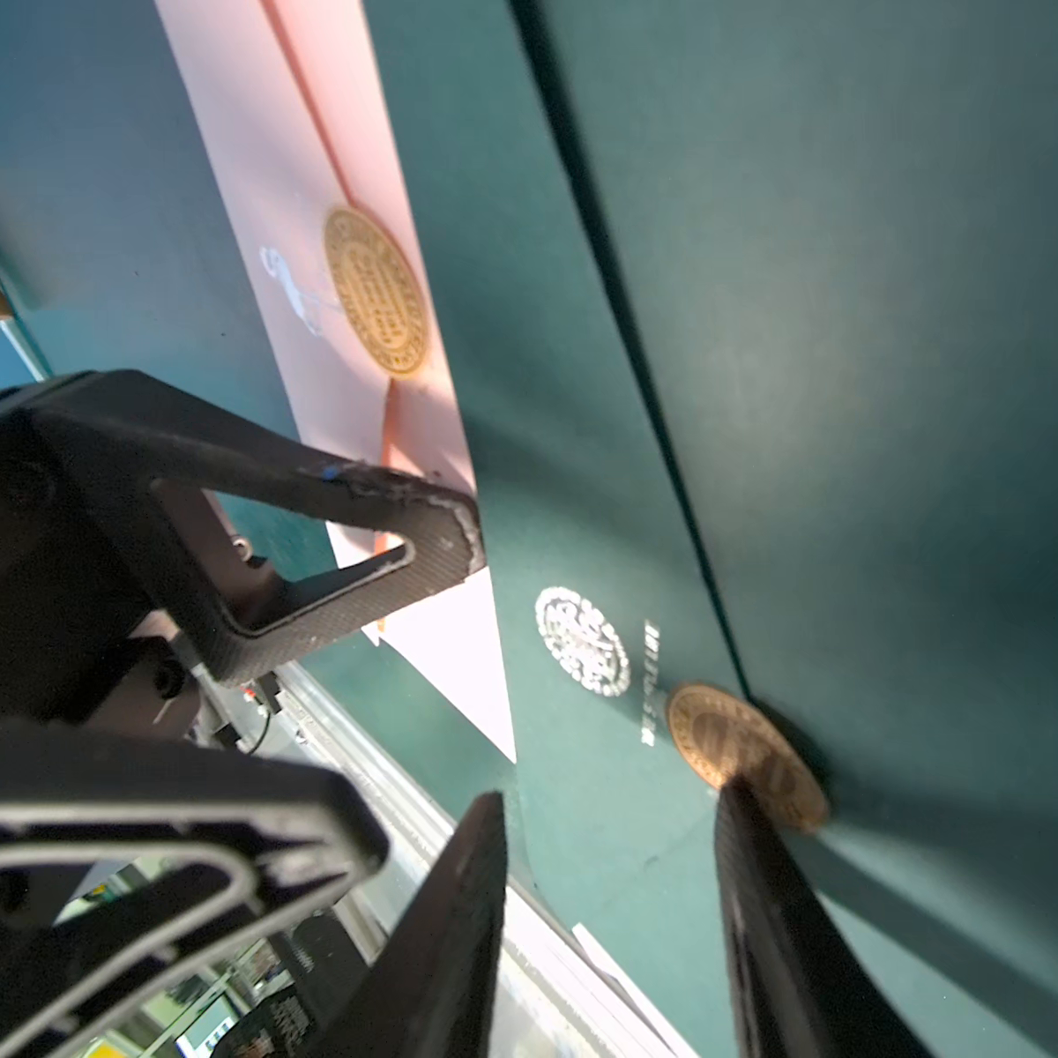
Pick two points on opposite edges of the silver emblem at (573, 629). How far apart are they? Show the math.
Actual size: about 2.1 cm
Edge pixels: (543, 590), (622, 693)
Apparent size = sqrt((622 - 543)^2 + (693 - 590)^2) = 130 px
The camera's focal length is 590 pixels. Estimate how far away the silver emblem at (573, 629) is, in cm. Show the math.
Distance = focal length * actual size / apparent size = 590 * 2.1 / 130 = 9.5 cm
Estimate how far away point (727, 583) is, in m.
0.073
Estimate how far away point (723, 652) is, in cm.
7.8
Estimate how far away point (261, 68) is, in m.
0.092
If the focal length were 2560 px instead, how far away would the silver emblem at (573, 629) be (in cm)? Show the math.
Distance = focal length * actual size / apparent size = 2560 * 2.1 / 130 = 41.4 cm
